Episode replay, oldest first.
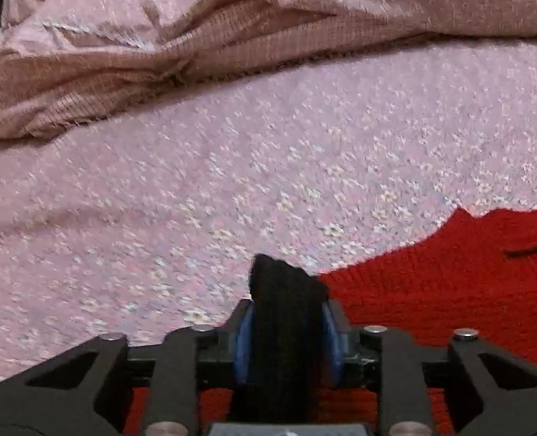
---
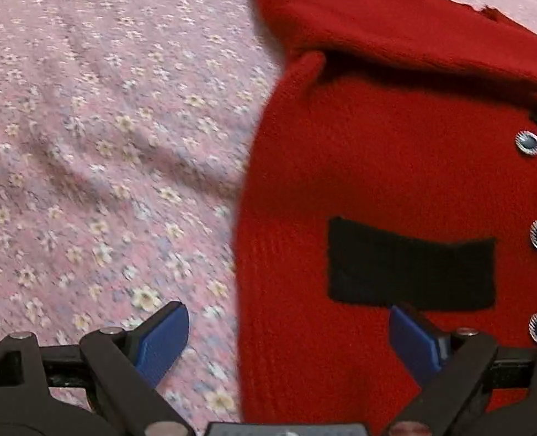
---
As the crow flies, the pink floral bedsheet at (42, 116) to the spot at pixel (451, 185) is 9.9 inches.
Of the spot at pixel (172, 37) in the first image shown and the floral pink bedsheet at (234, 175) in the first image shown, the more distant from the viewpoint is the spot at pixel (172, 37) in the first image shown.
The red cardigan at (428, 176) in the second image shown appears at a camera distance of 9.4 inches.
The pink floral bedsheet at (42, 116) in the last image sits 8.3 inches from the camera.
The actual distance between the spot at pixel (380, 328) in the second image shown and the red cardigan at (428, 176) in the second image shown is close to 3.9 inches.
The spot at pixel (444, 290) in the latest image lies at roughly 8.7 inches from the camera.
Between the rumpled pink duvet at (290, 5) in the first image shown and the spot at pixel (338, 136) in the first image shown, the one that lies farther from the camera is the rumpled pink duvet at (290, 5) in the first image shown.
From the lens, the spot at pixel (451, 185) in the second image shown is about 9.5 inches away.
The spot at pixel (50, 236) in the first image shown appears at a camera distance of 11.8 inches.
